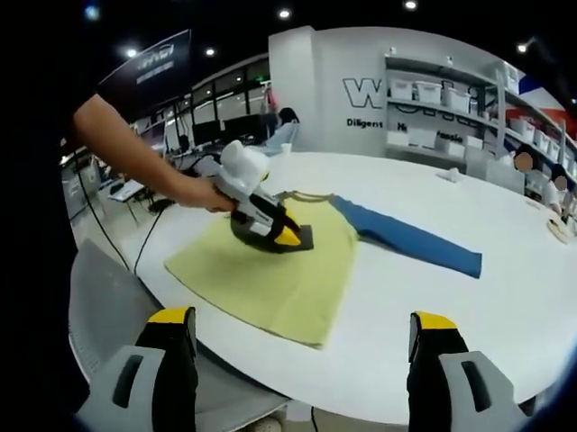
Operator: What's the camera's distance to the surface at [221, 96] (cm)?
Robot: 336.7 centimeters.
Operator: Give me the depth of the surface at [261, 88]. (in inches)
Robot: 117.3 inches.
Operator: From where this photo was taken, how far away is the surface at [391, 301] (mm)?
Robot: 249 millimeters.
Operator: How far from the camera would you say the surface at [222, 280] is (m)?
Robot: 0.310 meters.
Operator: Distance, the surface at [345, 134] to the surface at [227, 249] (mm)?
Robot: 2660 millimeters.
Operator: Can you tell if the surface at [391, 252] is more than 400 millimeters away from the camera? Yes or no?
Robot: No.
